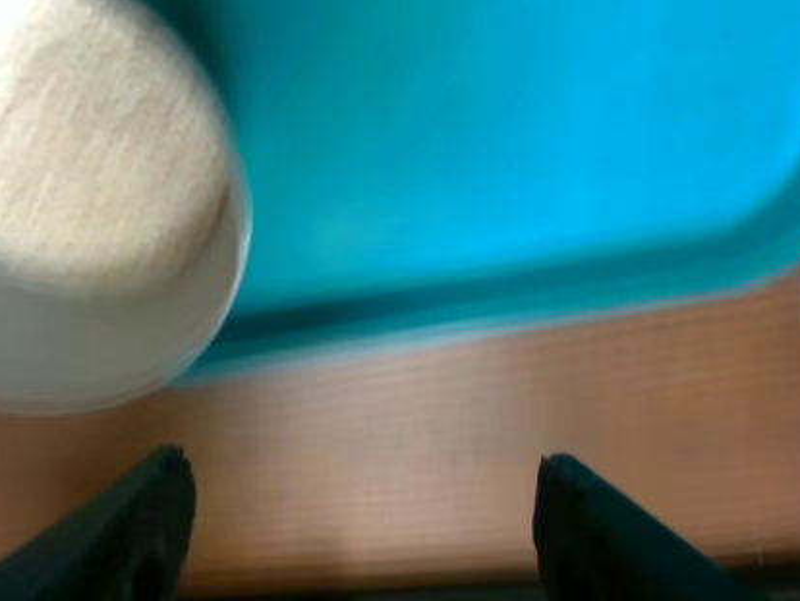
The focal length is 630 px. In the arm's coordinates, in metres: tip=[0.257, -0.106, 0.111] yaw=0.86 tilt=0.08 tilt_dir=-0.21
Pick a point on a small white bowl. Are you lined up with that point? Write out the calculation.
Small white bowl: pixel (4, 348)
Where the gripper would land: (350, 176)
Offset right in the picture ≈ -0.102 m
Offset up in the picture ≈ -0.041 m
Picture right, in the arm's axes = (cos(yaw), sin(yaw)) = (cos(0.86), sin(0.86)) = (0.652, 0.758)
Picture up, in the arm's axes = (-sin(yaw), cos(yaw)) = (-0.758, 0.652)
Move = offset right × picture right + offset up × picture up = -0.102 × (0.652, 0.758) + (-0.041) × (-0.758, 0.652) = (-0.035, -0.104) m
Target = tip + move = (0.257, -0.106) + (-0.035, -0.104) = (0.222, -0.210) m
Distance to move = √((-0.035)² + (-0.104)²) = 0.110 m
Lined up (within 0.02 m)? 0.110 ≥ 0.02, so no
